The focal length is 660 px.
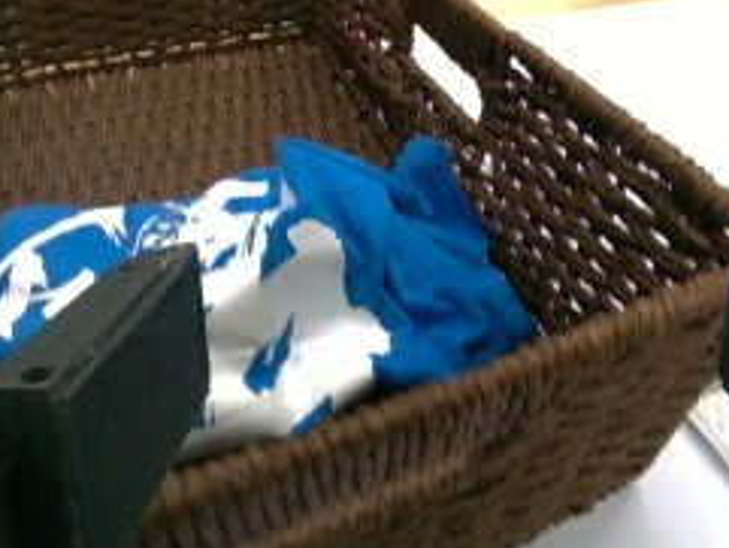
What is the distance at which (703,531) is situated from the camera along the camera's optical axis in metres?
0.230

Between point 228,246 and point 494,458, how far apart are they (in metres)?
0.113

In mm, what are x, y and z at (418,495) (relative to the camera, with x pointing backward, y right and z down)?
(-164, 14, 54)

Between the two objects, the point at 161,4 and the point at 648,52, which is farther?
the point at 648,52

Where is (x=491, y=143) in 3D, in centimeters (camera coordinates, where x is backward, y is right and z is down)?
(-27.8, 5.5, -5.6)

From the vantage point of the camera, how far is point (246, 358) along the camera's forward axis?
0.770 feet

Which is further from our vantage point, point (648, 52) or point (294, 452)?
point (648, 52)

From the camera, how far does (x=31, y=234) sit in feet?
0.821

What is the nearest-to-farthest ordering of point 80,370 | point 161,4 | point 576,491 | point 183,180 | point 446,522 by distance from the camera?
point 80,370 → point 446,522 → point 576,491 → point 183,180 → point 161,4

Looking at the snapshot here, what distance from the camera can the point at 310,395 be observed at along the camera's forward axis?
0.243 meters

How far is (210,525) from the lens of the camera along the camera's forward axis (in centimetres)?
11.9

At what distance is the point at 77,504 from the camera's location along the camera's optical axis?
0.066 m

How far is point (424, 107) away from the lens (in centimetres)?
32.6

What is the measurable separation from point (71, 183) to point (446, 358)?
224mm

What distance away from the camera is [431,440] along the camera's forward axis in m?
0.132

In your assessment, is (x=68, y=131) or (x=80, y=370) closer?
(x=80, y=370)

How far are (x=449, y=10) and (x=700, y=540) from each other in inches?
9.23

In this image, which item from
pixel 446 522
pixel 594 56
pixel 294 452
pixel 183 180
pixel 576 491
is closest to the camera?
pixel 294 452

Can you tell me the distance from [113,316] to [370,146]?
0.318 meters

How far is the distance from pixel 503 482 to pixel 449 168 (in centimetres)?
15.8

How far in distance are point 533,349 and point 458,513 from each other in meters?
0.070

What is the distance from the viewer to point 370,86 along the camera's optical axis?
0.387 m

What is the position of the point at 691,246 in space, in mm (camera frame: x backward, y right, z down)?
(-190, 97, -8)
